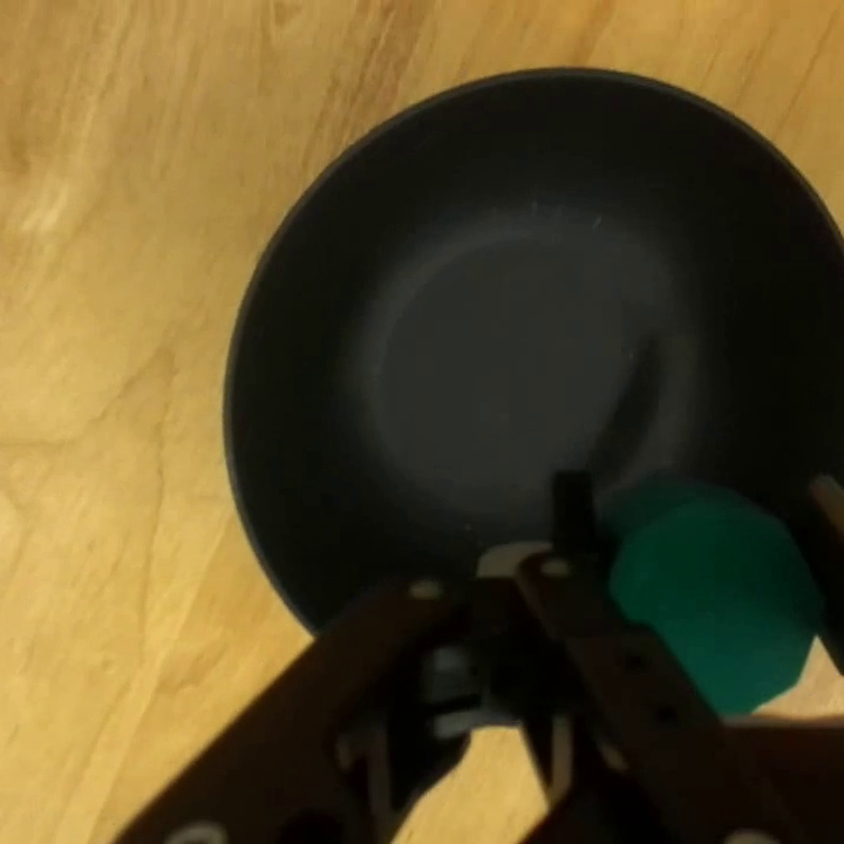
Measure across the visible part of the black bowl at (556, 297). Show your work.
True size ~ 15.9 cm
Edge pixels: (226, 398), (842, 240)
Size in pixels = sqrt((842 - 226)**2 + (398 - 240)**2) = 636 px
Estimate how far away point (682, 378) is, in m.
0.289
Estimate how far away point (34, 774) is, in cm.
28.0
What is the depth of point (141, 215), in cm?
25.2
